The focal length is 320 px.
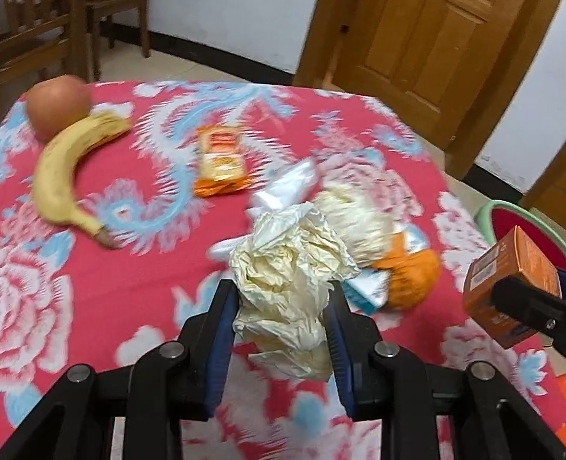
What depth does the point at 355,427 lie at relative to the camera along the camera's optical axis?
0.589ft

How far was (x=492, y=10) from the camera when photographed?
994 millimetres

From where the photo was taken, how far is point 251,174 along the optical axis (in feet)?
1.010

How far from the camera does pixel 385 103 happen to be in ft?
5.390

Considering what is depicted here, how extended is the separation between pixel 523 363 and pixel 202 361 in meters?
0.316

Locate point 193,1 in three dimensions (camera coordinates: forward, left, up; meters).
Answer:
(1.360, 0.489, 1.222)

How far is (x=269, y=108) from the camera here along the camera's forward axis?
398mm

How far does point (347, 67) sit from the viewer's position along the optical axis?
5.403ft

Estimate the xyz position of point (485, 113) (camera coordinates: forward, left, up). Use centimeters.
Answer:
(116.7, -91.5, 51.0)

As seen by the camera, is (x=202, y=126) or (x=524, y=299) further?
(x=202, y=126)

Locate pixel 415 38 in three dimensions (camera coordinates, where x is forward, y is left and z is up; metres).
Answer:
(1.335, -0.686, 0.972)

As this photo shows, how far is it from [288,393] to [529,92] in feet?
4.959

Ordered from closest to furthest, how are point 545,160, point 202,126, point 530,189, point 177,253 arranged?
point 177,253, point 202,126, point 545,160, point 530,189

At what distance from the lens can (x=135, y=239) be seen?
0.763ft

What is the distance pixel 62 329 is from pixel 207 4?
68.38 inches

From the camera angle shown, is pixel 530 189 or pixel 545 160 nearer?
pixel 545 160

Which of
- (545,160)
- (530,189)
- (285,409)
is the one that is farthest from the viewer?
(530,189)

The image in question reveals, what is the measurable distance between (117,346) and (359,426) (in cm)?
16.6

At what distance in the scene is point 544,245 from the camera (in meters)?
0.428

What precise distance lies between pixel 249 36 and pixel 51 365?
5.435 feet

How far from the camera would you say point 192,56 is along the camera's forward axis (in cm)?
160.4

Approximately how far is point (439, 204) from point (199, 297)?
28.8 centimetres

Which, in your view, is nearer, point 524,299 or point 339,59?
point 524,299
